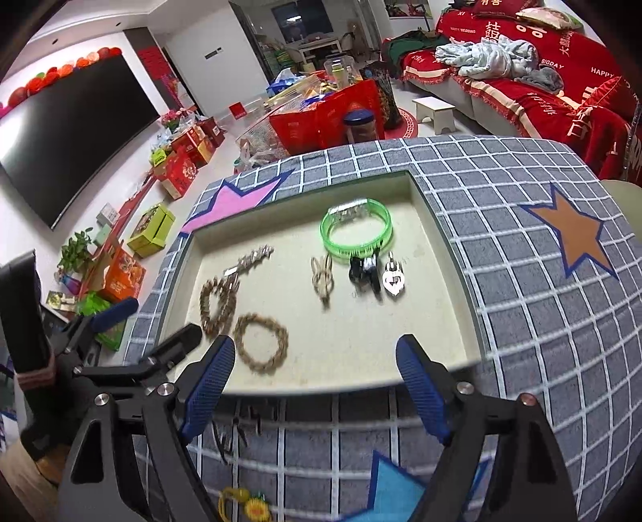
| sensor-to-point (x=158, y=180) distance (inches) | 70.6 |
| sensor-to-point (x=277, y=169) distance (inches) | 15.8 |
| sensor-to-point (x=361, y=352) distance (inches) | 7.3 |
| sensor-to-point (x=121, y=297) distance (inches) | 46.3 |
